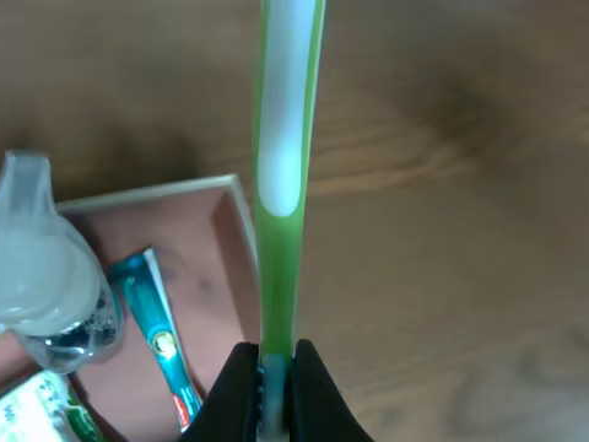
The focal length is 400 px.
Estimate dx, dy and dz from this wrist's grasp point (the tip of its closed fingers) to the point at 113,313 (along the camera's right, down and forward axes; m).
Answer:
(-0.081, 0.012, 0.096)

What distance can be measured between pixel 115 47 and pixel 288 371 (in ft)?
1.126

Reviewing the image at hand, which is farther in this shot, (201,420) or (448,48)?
(448,48)

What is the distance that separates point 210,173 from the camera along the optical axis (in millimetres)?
327

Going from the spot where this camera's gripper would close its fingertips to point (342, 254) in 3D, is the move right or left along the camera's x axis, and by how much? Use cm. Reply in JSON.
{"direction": "right", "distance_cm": 4.9}

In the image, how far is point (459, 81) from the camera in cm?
45.2

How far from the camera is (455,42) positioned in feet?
1.533

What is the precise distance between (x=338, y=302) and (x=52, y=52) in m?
0.312

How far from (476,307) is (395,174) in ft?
0.470

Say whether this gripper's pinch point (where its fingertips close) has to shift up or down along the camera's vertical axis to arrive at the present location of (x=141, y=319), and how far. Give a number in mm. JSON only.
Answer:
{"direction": "down", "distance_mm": 34}

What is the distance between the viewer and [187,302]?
29.2cm

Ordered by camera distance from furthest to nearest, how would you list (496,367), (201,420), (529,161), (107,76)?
(529,161)
(496,367)
(107,76)
(201,420)

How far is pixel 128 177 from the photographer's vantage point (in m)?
0.303

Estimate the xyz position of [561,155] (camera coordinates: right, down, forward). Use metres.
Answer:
(0.301, -0.074, 0.473)

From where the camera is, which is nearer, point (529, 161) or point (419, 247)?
point (419, 247)

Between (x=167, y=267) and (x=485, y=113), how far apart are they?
0.374 metres

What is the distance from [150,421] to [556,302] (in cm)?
39.1

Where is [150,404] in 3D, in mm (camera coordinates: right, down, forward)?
(-100, 127, 266)

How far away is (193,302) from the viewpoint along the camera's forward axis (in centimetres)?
29.3

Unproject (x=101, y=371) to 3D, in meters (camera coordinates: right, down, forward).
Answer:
(-0.132, 0.103, 0.261)

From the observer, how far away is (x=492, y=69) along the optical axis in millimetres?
475

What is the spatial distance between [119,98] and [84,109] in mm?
29

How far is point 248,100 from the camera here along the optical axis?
0.358m

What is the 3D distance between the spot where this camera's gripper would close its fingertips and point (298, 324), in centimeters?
23.0

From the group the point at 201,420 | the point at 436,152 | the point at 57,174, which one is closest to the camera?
the point at 201,420

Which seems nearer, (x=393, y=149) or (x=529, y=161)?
(x=393, y=149)

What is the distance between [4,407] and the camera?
0.213 meters
